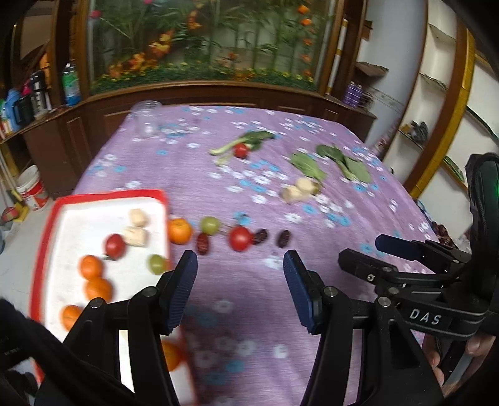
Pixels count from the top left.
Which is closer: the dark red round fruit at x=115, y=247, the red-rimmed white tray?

The dark red round fruit is closer to the camera.

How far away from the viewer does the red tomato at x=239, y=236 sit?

About 24.7 cm.

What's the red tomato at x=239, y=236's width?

Roughly 3.1 cm.

